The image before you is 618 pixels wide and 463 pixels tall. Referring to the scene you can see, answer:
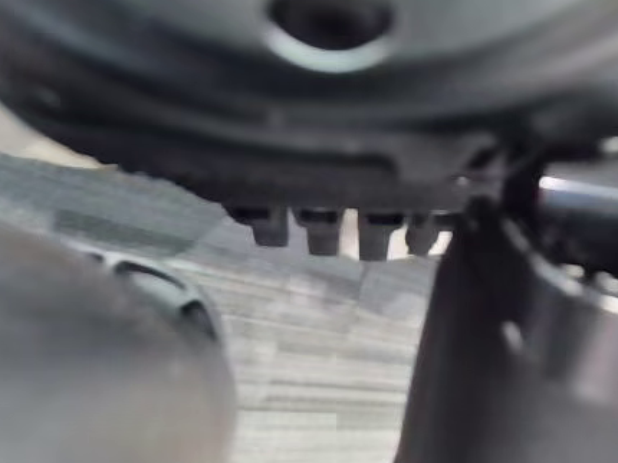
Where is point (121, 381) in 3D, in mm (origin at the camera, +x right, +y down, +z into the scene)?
(-56, 45, 132)

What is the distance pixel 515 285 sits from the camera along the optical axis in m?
0.049

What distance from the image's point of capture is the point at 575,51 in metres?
0.045

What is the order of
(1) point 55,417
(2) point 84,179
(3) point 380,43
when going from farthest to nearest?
(2) point 84,179 > (1) point 55,417 > (3) point 380,43

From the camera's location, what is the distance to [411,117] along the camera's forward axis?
53 millimetres

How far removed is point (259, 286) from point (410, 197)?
23.45 inches

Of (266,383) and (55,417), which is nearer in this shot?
(55,417)

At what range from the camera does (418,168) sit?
0.202 ft

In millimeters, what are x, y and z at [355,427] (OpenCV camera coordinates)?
(84, 352, 739)

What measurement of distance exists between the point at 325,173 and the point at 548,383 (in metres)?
0.041

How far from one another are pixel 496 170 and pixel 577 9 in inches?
0.84

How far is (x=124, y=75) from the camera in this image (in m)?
0.056

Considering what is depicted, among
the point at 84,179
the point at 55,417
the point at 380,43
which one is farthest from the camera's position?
the point at 84,179

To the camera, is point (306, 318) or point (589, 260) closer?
point (589, 260)

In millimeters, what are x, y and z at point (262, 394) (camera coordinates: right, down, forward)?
(-72, 254, 658)

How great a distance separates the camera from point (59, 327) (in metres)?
0.117

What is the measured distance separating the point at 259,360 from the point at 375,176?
0.629 metres

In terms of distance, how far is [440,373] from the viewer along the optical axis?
57mm

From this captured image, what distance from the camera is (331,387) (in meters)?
0.713

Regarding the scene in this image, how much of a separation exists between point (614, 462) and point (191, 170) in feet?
0.226

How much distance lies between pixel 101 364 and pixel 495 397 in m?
0.114

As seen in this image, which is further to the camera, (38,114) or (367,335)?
(367,335)

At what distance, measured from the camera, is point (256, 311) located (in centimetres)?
64.8
